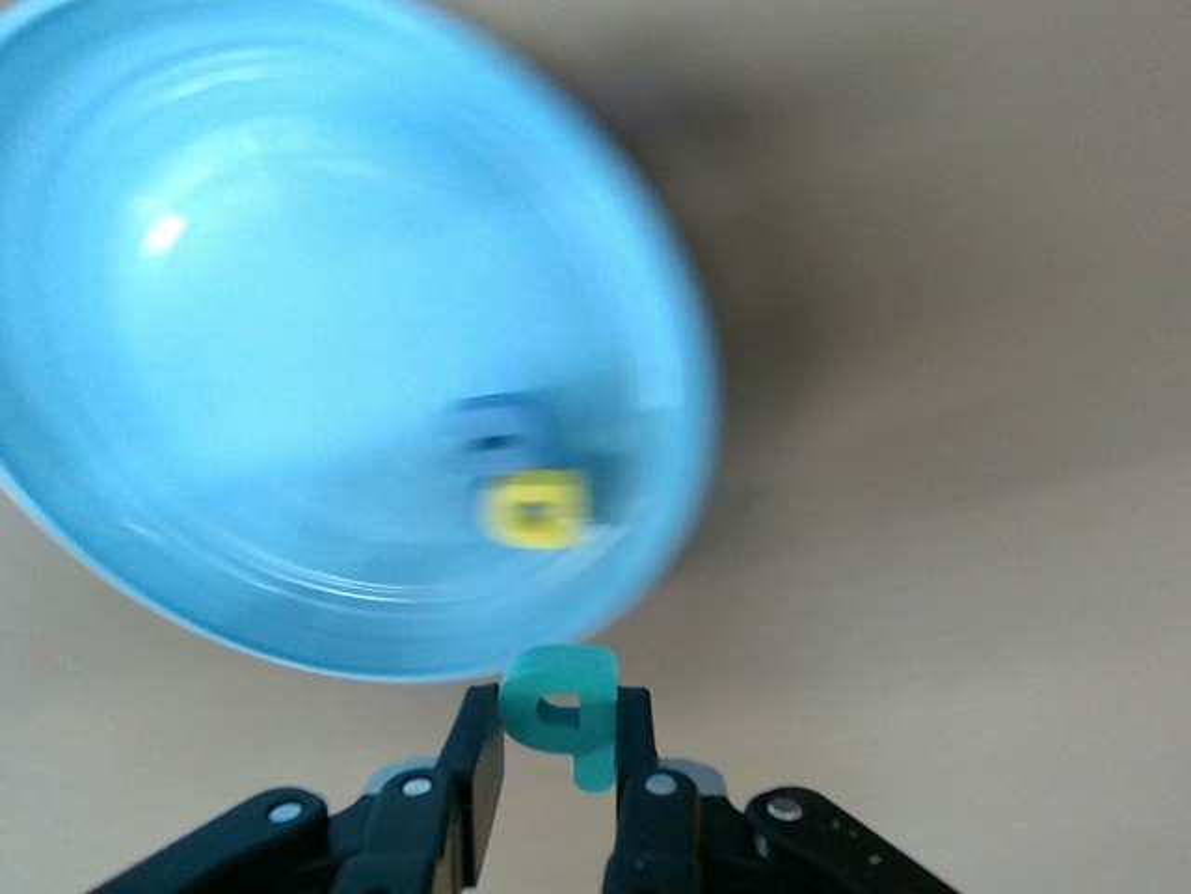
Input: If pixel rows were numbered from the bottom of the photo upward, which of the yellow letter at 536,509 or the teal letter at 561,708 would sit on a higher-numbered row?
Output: the yellow letter
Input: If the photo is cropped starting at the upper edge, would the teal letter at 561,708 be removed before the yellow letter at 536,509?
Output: no
